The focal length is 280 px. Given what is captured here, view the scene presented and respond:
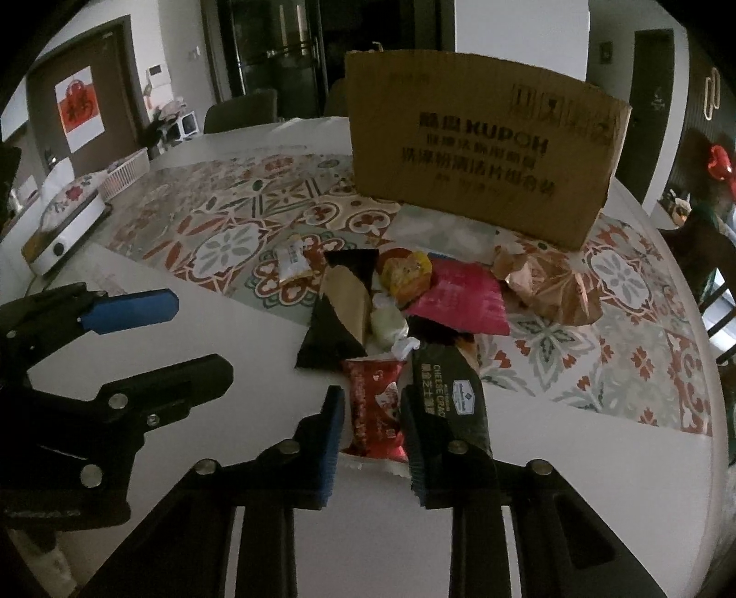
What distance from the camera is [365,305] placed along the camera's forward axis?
17.1 centimetres

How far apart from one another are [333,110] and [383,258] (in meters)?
0.635

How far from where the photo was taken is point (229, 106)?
26.72 inches

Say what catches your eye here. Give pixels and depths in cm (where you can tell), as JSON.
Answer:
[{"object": "black cheese cracker pack", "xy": [449, 400], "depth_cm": 12.7}, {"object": "white appliance", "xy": [72, 237]}, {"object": "red snack packet", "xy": [375, 407], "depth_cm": 11.9}, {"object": "cardboard box", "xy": [479, 170], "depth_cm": 19.9}, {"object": "patterned tile-print runner", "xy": [221, 239], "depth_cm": 24.7}, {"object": "round white table", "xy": [575, 460], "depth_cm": 10.7}]

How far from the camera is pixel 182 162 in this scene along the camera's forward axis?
53.4 centimetres

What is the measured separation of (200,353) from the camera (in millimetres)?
164

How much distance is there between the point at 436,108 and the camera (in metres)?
0.172

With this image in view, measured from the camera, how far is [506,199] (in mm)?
207

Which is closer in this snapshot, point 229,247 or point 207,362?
point 207,362

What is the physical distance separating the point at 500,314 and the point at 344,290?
0.308 feet

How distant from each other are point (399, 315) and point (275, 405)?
3.31 inches

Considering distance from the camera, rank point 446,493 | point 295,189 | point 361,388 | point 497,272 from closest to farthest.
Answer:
point 446,493, point 361,388, point 497,272, point 295,189

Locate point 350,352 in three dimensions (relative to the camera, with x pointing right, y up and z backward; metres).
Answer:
(-0.012, -0.019, -0.152)

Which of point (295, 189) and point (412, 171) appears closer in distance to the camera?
point (412, 171)

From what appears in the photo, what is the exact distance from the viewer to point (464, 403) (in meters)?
0.126

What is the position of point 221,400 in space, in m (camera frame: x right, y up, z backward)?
(-0.087, -0.049, -0.142)

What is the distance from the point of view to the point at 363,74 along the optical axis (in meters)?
0.168

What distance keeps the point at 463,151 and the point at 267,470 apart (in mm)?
239
